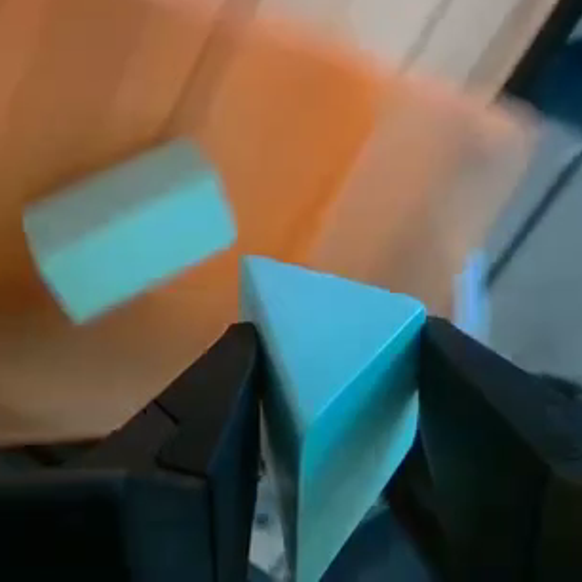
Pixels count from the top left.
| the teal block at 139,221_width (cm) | 4.2 |
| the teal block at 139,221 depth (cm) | 19.6 |
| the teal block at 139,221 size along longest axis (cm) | 6.2 |
